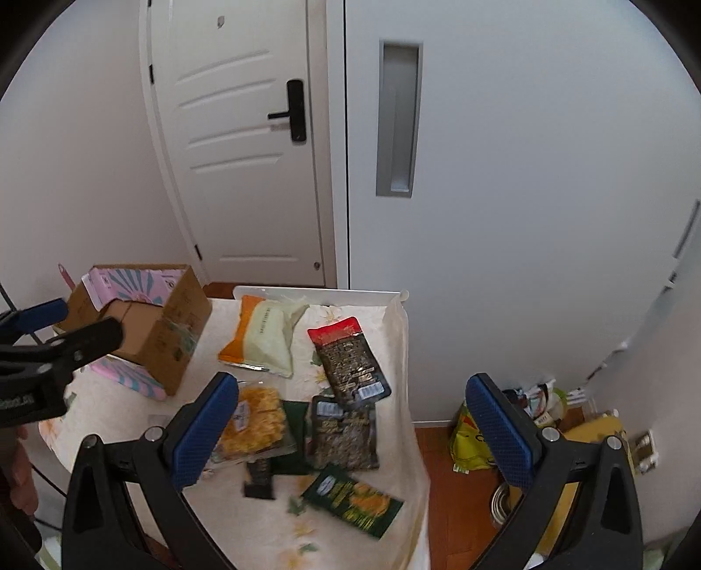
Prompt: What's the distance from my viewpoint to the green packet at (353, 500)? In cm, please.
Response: 21.3 cm

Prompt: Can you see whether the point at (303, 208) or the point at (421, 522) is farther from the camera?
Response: the point at (303, 208)

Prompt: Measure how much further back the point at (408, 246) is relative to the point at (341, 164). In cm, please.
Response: 7.7 cm

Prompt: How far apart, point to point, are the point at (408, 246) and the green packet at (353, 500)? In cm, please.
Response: 32.6 cm

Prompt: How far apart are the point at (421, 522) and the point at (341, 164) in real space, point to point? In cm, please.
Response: 40.1 cm

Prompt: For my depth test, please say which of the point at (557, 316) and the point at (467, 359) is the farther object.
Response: the point at (467, 359)

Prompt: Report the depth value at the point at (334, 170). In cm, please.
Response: 30.1 cm

